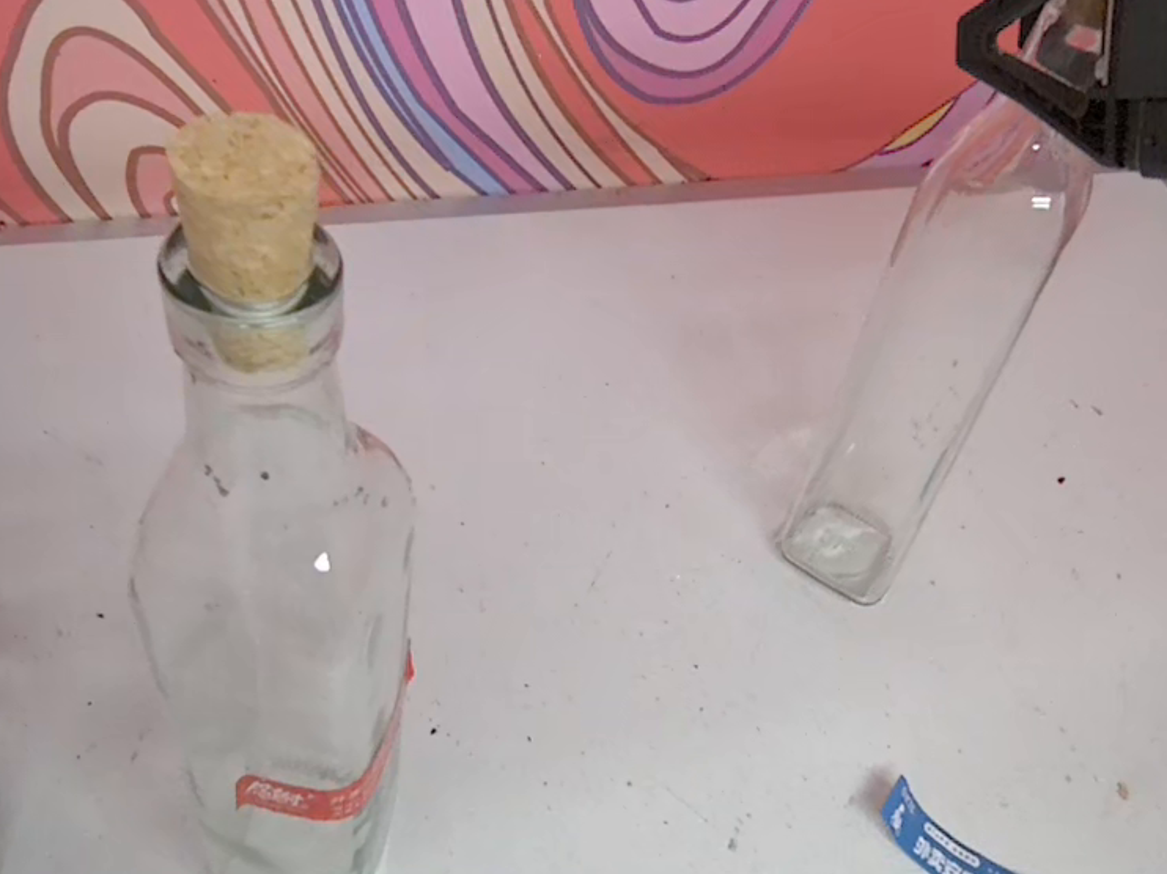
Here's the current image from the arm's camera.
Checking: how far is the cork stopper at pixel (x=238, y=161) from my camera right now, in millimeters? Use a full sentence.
The depth of the cork stopper at pixel (x=238, y=161) is 163 millimeters.
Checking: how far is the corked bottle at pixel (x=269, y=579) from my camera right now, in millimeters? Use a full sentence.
The depth of the corked bottle at pixel (x=269, y=579) is 218 millimeters.
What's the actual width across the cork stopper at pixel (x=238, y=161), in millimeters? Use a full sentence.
A grasp on the cork stopper at pixel (x=238, y=161) requires a jaw opening of about 21 millimeters.
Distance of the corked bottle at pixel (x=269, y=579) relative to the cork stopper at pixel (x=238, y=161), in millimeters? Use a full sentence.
The vector from the cork stopper at pixel (x=238, y=161) to the corked bottle at pixel (x=269, y=579) has a length of 85 millimeters.
